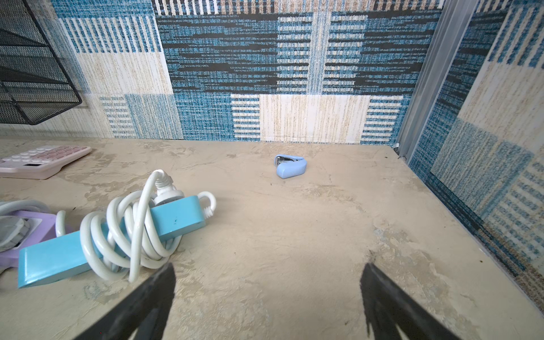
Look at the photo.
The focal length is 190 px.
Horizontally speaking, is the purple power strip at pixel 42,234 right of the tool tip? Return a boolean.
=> false
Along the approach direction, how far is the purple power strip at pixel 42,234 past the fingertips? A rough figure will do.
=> 0.10 metres
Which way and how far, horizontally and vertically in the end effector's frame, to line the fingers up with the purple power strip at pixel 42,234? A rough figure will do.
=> left by 0.26 metres; down by 0.07 metres
